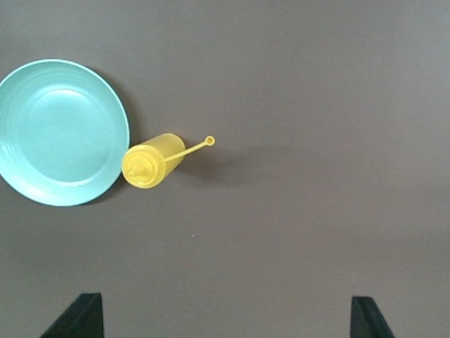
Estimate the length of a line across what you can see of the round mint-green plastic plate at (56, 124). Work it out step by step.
Physical size ≈ 19.6 cm
Opposite edges: (35, 200), (76, 64)
Size in pixels = sqrt((76 - 35)^2 + (200 - 64)^2) = 142 px
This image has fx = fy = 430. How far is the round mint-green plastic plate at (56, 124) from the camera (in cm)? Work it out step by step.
Distance = focal length * physical size / size in pixels = 430 * 19.6 / 142 = 59.4 cm
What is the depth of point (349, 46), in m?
0.567
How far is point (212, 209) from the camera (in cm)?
60.2
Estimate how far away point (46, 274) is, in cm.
62.3
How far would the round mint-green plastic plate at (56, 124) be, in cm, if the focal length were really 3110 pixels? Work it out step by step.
Distance = focal length * physical size / size in pixels = 3110 * 19.6 / 142 = 429.3 cm
